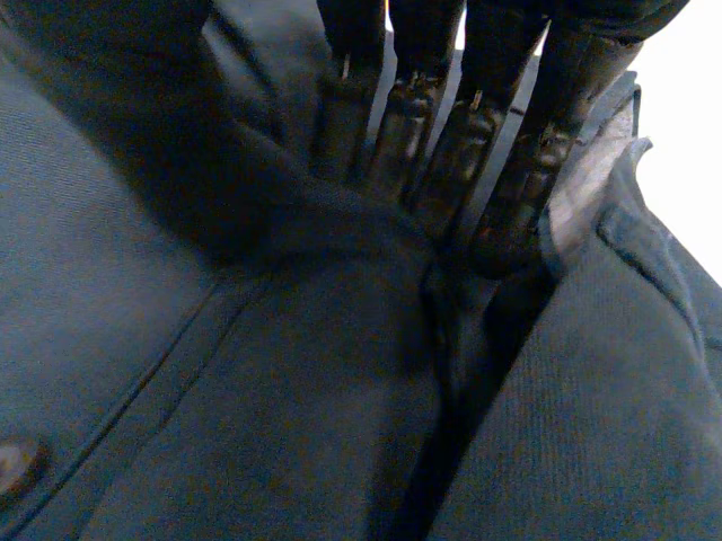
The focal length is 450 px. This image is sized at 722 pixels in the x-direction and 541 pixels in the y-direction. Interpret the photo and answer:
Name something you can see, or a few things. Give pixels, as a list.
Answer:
- button (15,464)

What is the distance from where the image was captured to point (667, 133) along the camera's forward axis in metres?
0.534

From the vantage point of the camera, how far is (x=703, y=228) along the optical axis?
39.2 cm

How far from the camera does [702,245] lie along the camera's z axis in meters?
0.364
